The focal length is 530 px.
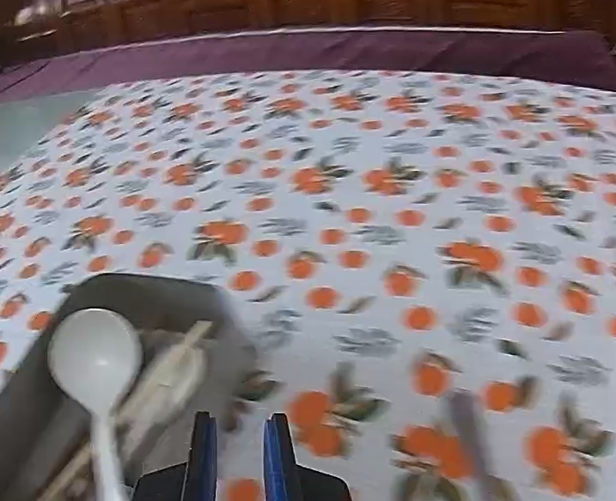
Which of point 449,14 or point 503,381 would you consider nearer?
point 503,381

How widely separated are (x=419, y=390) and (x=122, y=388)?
0.585 feet

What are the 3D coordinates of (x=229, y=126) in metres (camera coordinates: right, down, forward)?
(-0.089, -0.147, 0.608)

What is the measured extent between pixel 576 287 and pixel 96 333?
332 millimetres

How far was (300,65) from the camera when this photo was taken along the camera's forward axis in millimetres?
1051

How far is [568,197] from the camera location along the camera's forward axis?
431mm

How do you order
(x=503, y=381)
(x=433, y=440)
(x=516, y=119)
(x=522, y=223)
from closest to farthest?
(x=433, y=440)
(x=503, y=381)
(x=522, y=223)
(x=516, y=119)

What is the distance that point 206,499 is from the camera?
87mm

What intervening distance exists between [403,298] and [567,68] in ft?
2.71

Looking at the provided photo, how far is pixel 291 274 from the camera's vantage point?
15.62 inches

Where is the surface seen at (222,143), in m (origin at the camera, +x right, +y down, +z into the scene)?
(-0.092, -0.120, 0.577)

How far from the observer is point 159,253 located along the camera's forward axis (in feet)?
1.44

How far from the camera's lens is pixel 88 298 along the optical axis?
0.34 m

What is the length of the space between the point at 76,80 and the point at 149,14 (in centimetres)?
32.5

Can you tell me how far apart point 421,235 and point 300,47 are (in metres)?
0.86

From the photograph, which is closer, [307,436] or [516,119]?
[307,436]

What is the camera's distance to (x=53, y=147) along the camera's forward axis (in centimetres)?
65.9

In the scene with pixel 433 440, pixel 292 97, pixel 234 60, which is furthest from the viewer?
pixel 234 60

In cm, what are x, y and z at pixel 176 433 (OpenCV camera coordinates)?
(-7.7, 10.9, 29.5)

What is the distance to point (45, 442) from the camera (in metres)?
0.30

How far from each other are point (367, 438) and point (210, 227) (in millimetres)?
245

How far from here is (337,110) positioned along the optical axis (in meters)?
0.60

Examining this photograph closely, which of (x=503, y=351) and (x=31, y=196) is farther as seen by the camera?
(x=31, y=196)
